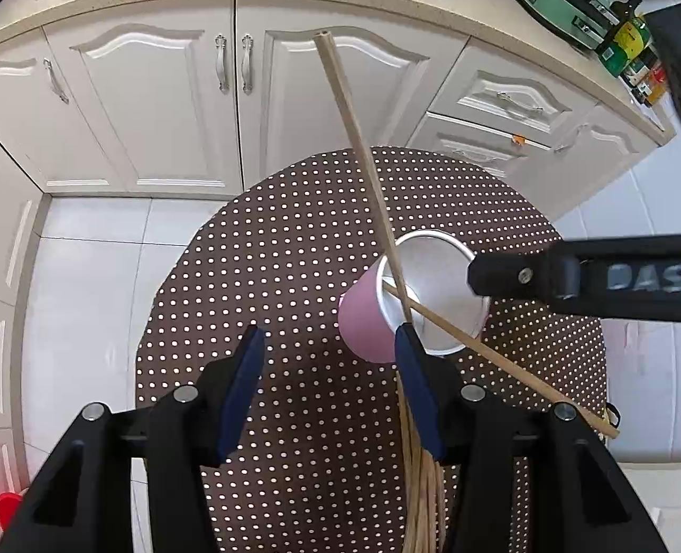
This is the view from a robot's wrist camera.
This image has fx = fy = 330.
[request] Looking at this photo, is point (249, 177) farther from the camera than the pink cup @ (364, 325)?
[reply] Yep
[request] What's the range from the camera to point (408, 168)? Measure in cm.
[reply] 35.3 cm
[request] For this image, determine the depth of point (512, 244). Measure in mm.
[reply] 356 mm
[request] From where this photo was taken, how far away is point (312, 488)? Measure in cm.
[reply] 23.8 cm
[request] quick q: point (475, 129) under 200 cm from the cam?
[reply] Yep
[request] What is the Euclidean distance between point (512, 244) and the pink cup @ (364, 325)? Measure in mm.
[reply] 242 mm
